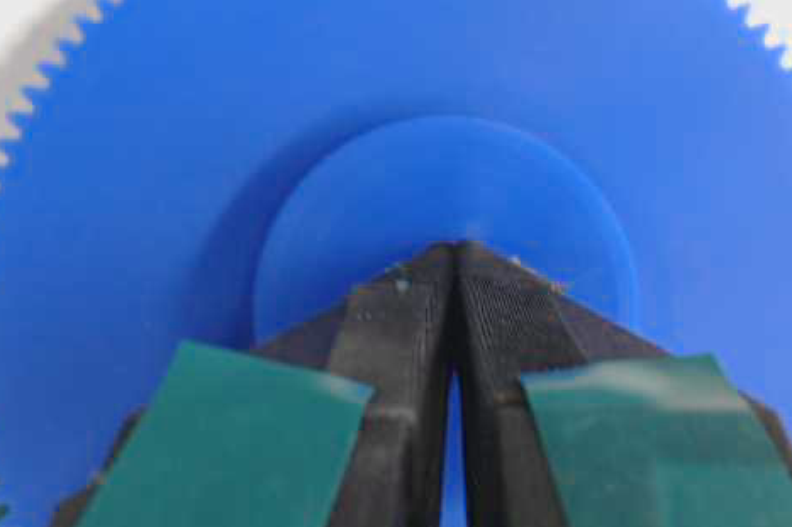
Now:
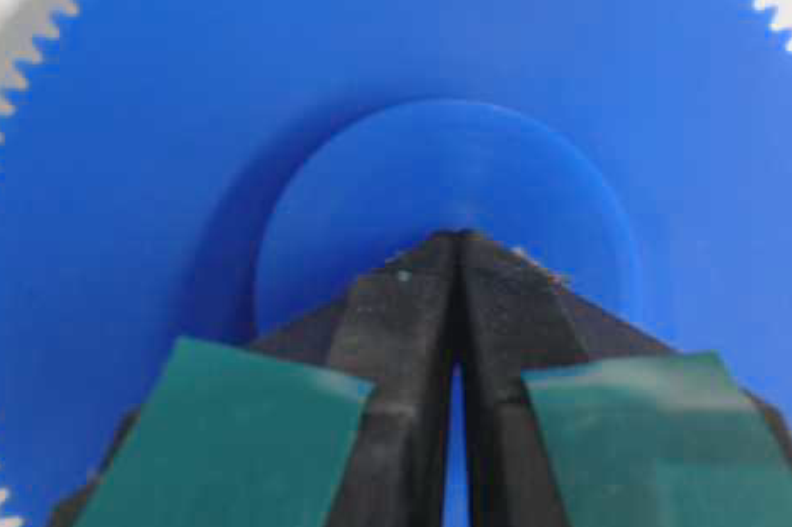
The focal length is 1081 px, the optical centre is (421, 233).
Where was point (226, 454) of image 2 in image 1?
on the gripper
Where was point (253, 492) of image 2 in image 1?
on the gripper
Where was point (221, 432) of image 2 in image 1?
on the gripper
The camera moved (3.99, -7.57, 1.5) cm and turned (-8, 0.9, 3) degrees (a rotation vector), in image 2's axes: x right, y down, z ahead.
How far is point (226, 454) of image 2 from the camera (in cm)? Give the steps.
Match in image 1: it moves with the camera, so can't triangulate
Depth: about 7.6 cm
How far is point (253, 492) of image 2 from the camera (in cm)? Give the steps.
Match in image 1: it moves with the camera, so can't triangulate
Depth: about 7.2 cm
